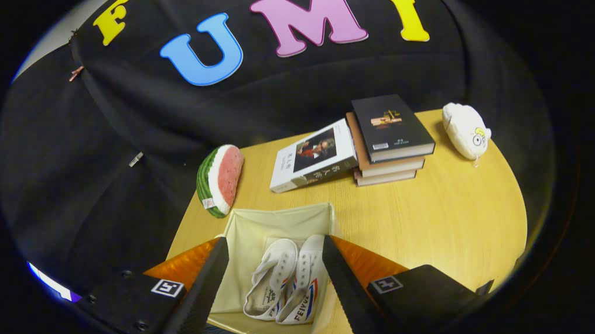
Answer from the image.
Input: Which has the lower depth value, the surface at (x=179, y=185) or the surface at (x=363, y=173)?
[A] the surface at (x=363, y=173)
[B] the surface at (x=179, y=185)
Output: A
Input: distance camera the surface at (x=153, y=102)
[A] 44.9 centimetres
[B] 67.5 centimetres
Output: B
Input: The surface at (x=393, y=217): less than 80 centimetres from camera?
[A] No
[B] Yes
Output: B
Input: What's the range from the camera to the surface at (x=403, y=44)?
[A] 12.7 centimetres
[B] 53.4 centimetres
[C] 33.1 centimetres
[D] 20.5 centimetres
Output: B
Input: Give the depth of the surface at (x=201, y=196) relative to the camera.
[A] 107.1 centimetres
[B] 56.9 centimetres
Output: B
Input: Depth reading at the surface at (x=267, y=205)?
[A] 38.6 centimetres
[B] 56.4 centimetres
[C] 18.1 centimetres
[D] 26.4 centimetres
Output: B
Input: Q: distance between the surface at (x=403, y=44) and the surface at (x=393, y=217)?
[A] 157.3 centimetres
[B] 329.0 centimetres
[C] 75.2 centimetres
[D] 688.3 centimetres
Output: C
